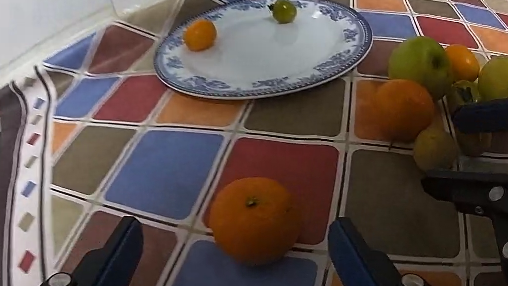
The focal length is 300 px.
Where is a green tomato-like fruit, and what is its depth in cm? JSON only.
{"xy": [283, 10], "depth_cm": 31.2}
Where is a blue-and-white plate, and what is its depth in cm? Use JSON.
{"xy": [258, 56], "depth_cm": 28.0}
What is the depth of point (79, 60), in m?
0.326
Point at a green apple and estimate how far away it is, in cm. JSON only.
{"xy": [420, 61], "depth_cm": 17.0}
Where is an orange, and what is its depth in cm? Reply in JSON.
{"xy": [255, 217], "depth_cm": 12.5}
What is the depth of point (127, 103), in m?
0.271
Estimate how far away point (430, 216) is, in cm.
13.7
